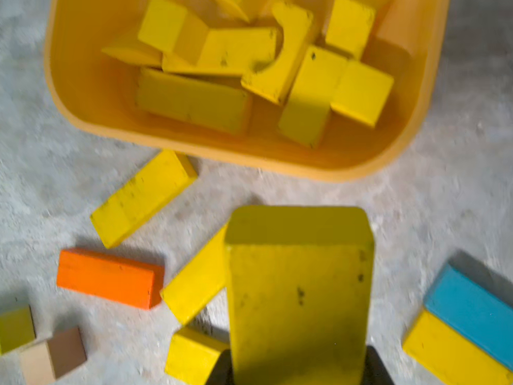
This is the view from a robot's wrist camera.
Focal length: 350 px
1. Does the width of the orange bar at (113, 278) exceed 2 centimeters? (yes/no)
yes
